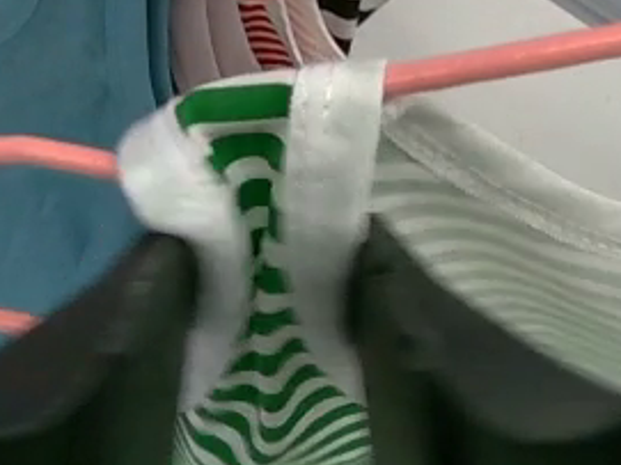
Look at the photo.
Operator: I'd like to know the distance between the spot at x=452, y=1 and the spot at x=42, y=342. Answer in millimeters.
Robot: 738
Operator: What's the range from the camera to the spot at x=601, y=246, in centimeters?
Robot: 16.3
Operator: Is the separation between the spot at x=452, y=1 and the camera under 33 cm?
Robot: Nope.
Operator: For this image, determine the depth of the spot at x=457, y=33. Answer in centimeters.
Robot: 75.8
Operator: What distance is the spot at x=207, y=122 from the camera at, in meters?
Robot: 0.129
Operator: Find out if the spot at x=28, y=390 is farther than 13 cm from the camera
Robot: Nope.
